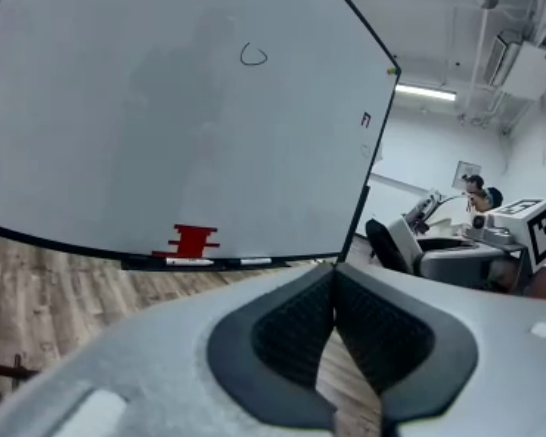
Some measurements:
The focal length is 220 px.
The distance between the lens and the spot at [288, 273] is 113 mm.
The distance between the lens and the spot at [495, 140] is 2889 mm.
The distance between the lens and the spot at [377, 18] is 2129 mm.
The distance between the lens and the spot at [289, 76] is 559 mm.
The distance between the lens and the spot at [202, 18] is 386 mm.
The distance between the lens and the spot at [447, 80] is 2581 mm.
